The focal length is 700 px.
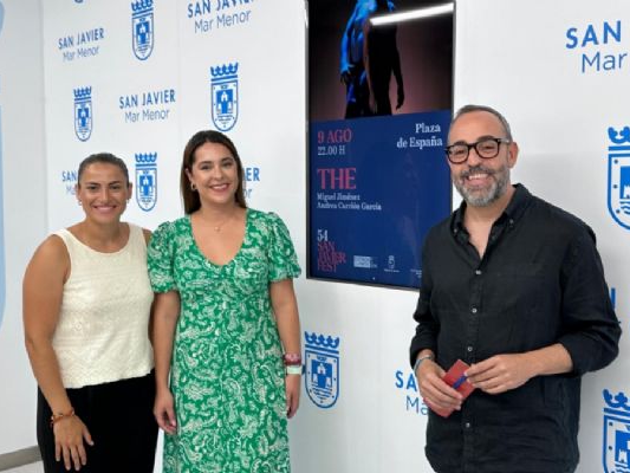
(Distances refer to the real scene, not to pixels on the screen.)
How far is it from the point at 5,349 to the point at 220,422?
213 centimetres

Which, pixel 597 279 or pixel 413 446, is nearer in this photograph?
pixel 597 279

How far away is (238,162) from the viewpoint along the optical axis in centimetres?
214

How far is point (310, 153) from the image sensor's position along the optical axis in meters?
2.57

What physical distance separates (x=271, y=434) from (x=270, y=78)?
133 centimetres

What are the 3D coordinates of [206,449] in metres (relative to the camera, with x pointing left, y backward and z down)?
(0.33, -2.09, 0.64)

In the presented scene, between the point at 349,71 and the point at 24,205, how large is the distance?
222 cm

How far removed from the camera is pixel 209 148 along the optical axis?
82.0 inches

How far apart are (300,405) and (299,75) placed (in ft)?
4.13

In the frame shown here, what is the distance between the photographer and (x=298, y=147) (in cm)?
261

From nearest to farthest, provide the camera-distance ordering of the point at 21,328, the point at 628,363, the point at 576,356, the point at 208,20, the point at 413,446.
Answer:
the point at 576,356 → the point at 628,363 → the point at 413,446 → the point at 208,20 → the point at 21,328

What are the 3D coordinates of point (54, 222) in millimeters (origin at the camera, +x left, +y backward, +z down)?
(1441, -3869, -75)

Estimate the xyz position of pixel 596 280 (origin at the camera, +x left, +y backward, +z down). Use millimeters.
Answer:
(-622, -1538, 98)

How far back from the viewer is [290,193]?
266 cm

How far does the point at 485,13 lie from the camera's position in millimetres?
2033

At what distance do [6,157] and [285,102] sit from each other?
1870mm

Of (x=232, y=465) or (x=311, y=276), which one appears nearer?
(x=232, y=465)

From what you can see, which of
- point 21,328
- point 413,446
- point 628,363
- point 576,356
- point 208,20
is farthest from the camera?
point 21,328

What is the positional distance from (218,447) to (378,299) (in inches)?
28.6

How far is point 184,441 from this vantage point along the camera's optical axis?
2111mm

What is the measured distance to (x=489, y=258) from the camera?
1610 millimetres

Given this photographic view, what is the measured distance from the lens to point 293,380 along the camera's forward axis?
2.19 metres
